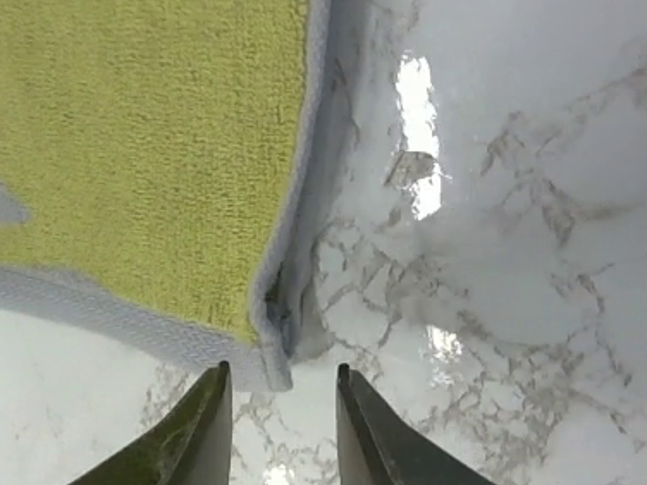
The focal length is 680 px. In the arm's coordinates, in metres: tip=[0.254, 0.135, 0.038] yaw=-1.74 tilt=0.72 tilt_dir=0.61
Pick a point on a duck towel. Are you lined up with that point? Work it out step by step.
Duck towel: at (88, 98)
Spot straight below the gripper: (349, 330)
Error right in the image ≈ -0.075 m
Error up in the image ≈ 0.056 m
Image right, in the arm's axes = (cos(yaw), sin(yaw)) = (cos(-1.74), sin(-1.74)) = (-0.168, -0.986)
Image up, in the arm's axes = (-sin(yaw), cos(yaw)) = (0.986, -0.168)
Move = error right * image right + error up * image up = -0.075 * (-0.168, -0.986) + 0.056 * (0.986, -0.168) = (0.068, 0.065) m
New position = tip + move = (0.254, 0.135) + (0.068, 0.065) = (0.322, 0.200) m
Distance to move = sqrt(0.068^2 + 0.065^2) = 0.094 m
Lined up (within 0.02 m)? 0.094 >= 0.02, so no
